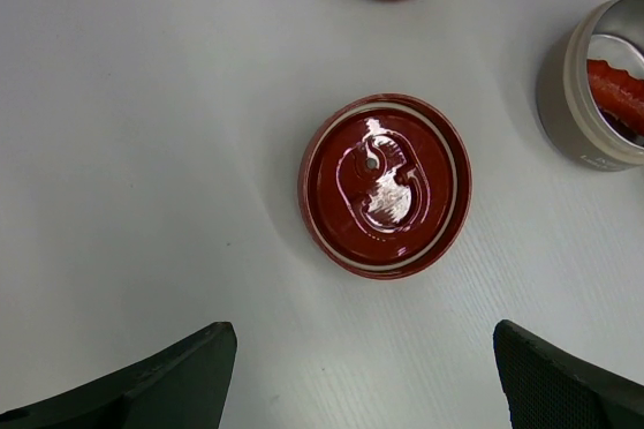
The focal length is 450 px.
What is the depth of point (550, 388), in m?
0.104
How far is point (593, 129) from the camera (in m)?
0.305
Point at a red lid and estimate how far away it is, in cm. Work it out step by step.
Location: (386, 177)
Endpoints: (322, 249), (449, 122)
Span in the image = √((449 - 322)² + (249 - 122)²) = 180 px
Physical span ≈ 11.6 cm
Depth = focal length × physical span / span in the image = 450 × 11.6 / 180 = 29.0 cm
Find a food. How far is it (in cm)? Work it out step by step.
Location: (623, 96)
Endpoints: (612, 116), (636, 80)
Span in the image = √((636 - 612)² + (116 - 80)²) = 43 px
Physical span ≈ 3.0 cm
Depth = focal length × physical span / span in the image = 450 × 3.0 / 43 = 31.4 cm
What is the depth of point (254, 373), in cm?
29.9
